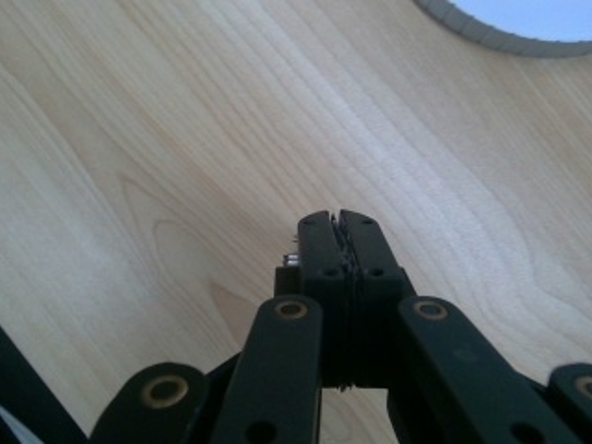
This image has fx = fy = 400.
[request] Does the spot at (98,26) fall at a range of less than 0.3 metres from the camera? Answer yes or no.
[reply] Yes.
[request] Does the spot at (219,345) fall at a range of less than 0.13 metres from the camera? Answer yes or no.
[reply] No.
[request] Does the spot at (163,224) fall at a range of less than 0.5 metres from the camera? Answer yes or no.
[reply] Yes.
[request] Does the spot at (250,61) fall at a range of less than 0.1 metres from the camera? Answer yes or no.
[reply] No.
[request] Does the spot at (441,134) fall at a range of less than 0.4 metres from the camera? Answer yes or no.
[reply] Yes.
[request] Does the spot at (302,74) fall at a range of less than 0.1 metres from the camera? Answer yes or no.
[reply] No.
